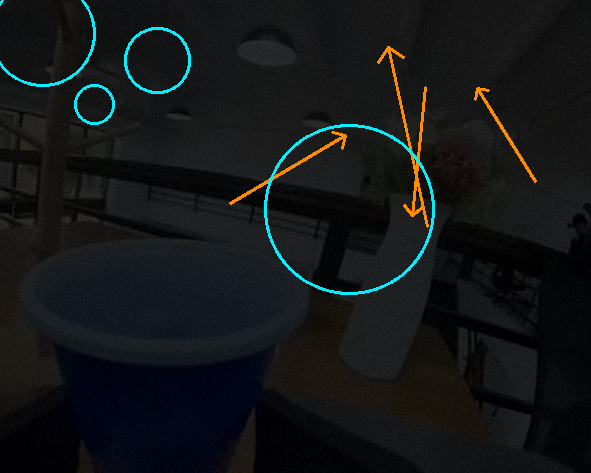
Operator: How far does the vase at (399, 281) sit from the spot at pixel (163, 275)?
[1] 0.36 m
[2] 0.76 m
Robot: 1
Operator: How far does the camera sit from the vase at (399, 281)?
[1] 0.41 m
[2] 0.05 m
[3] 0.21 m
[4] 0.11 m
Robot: 1
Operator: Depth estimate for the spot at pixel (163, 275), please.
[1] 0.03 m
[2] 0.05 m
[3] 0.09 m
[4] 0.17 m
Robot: 3
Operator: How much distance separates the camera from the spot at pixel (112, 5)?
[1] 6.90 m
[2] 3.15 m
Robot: 2
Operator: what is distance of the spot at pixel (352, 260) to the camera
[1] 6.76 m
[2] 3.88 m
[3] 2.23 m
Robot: 1
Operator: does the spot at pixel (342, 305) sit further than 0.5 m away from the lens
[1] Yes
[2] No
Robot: 1
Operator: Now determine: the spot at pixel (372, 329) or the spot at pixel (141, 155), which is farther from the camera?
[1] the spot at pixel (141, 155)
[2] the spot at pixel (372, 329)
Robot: 1
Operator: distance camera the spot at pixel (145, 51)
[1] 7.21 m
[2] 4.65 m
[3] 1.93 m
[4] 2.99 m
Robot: 2
